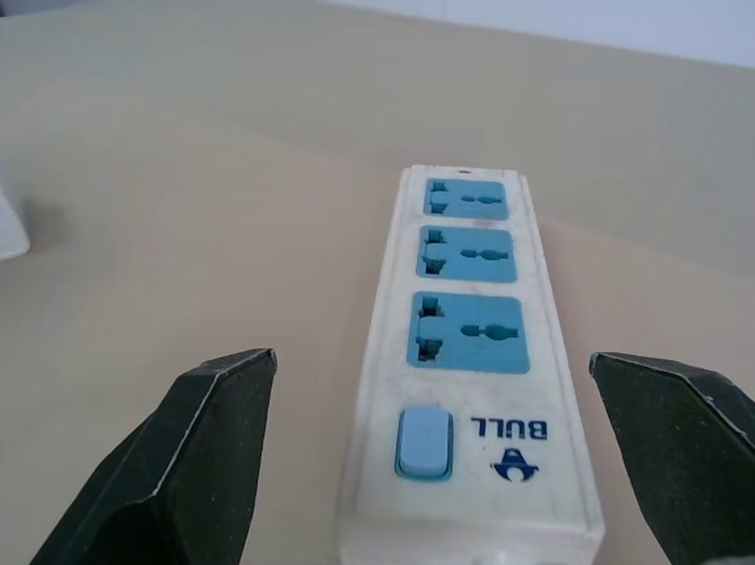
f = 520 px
Of the pale blue switch and the white charger near (3, 239), the one nearer the lens is the pale blue switch.
Seen from the camera, the power strip near (468, 486) lies at a depth of 11 centimetres.
